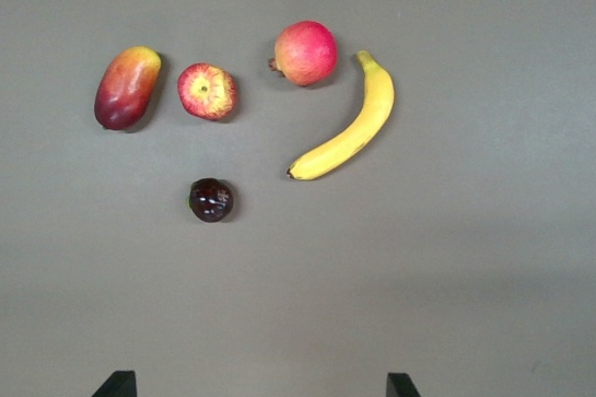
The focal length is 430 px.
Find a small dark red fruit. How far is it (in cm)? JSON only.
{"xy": [210, 196], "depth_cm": 56.5}
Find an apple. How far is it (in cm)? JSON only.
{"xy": [208, 92], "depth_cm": 53.2}
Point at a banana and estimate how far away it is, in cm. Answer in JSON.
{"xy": [339, 150], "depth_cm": 55.3}
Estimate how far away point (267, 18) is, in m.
0.575
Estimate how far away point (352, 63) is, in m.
0.573
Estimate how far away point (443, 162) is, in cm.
58.0
